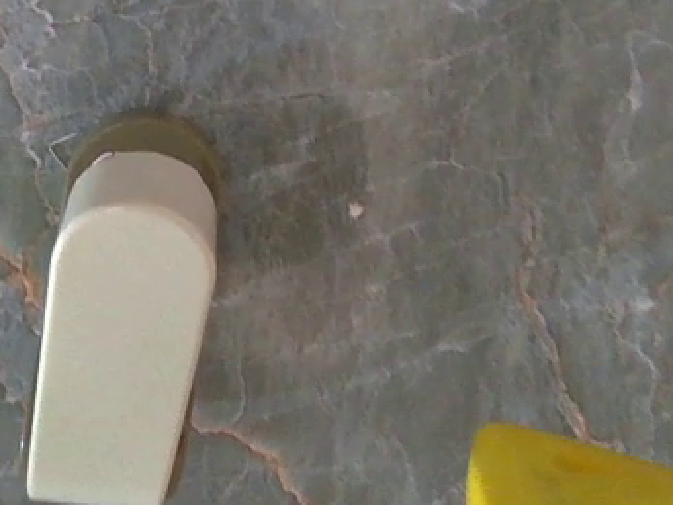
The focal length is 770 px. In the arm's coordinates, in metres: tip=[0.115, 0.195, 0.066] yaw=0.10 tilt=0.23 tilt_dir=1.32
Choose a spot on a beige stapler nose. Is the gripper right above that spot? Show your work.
Beige stapler nose: pixel (132, 271)
Going straight down, the gripper lands at: (204, 291)
Error right in the image ~ -0.012 m
Error up in the image ~ 0.020 m
Image right, in the arm's axes = (cos(yaw), sin(yaw)) = (cos(0.10), sin(0.10)) = (0.995, 0.100)
Image up, in the arm's axes = (-sin(yaw), cos(yaw)) = (-0.100, 0.995)
Move = error right * image right + error up * image up = -0.012 * (0.995, 0.100) + 0.020 * (-0.100, 0.995) = (-0.014, 0.019) m
Target = tip + move = (0.115, 0.195) + (-0.014, 0.019) = (0.101, 0.214) m
Distance to move = sqrt((-0.014)**2 + 0.019**2) = 0.024 m
Lined up (within 0.02 m)? 0.024 >= 0.02, so no
